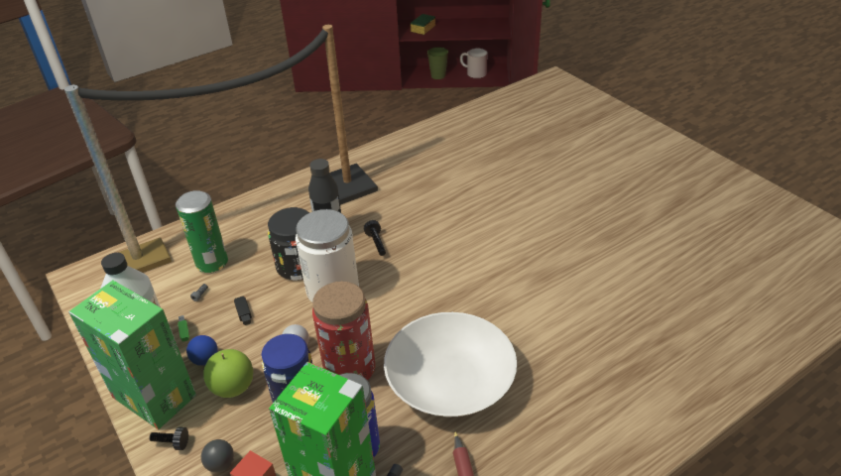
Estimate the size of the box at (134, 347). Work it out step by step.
Real size: about 19.5 cm
Edge pixels: (103, 287), (170, 417)
Size in the image = sqrt((170 - 103)^2 + (417 - 287)^2) = 146 px
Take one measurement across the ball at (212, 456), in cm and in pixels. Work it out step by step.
Real size: about 3.8 cm
Edge pixels: (201, 456), (233, 456)
Size in the image = 233 - 201 = 32 px
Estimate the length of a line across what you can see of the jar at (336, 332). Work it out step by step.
Real size: about 6.9 cm
Edge pixels: (317, 335), (370, 328)
Size in the image = sqrt((370 - 317)^2 + (335 - 328)^2) = 53 px
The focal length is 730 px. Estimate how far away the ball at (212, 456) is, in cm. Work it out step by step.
Depth = focal length * real size / size in the image = 730 * 3.8 / 32 = 86.7 cm
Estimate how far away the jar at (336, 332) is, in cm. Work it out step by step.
Depth = focal length * real size / size in the image = 730 * 6.9 / 53 = 95.0 cm
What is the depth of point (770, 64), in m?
2.963
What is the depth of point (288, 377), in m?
0.905
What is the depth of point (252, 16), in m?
3.513
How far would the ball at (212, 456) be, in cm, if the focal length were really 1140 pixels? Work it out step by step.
Depth = focal length * real size / size in the image = 1140 * 3.8 / 32 = 135.4 cm
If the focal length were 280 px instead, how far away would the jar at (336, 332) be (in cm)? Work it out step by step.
Depth = focal length * real size / size in the image = 280 * 6.9 / 53 = 36.5 cm
